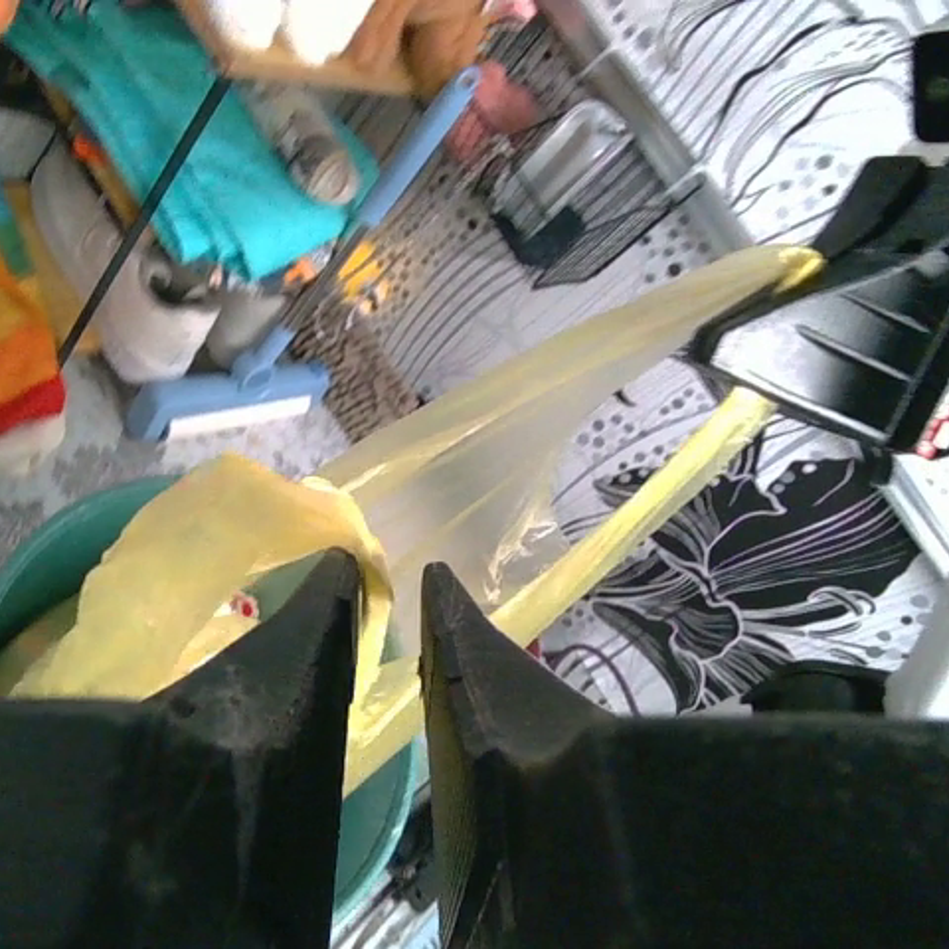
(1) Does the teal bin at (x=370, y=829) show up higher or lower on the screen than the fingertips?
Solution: lower
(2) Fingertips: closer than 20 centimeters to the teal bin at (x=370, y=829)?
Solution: no
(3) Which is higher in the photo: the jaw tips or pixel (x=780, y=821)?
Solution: the jaw tips
